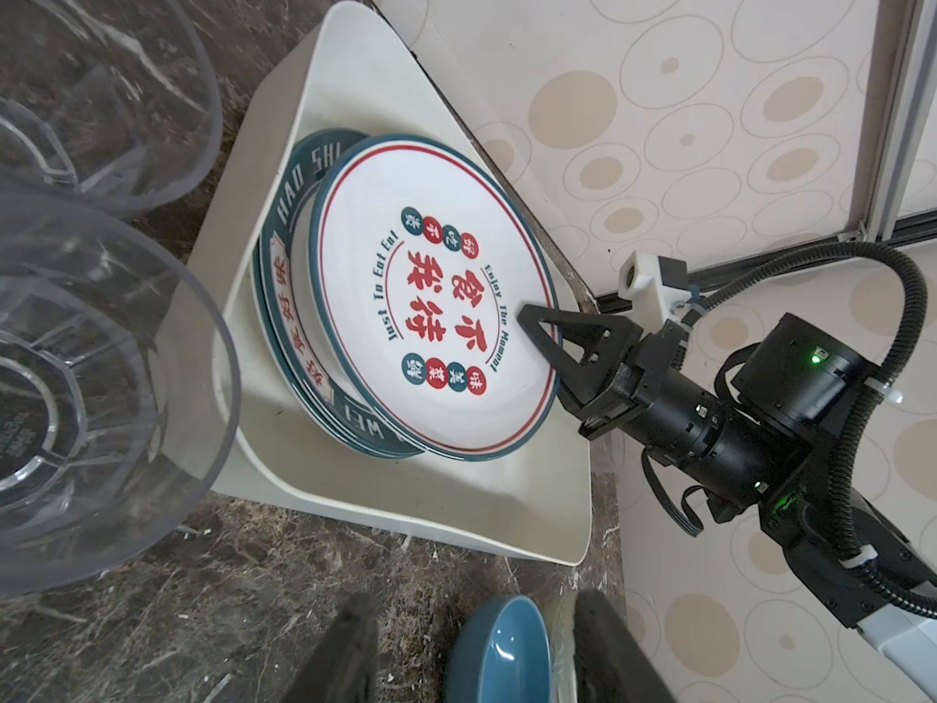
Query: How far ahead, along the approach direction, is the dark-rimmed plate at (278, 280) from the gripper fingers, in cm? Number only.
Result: 16.1
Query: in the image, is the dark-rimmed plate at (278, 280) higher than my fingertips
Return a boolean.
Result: True
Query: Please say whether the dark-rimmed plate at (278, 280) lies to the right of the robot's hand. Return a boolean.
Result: False
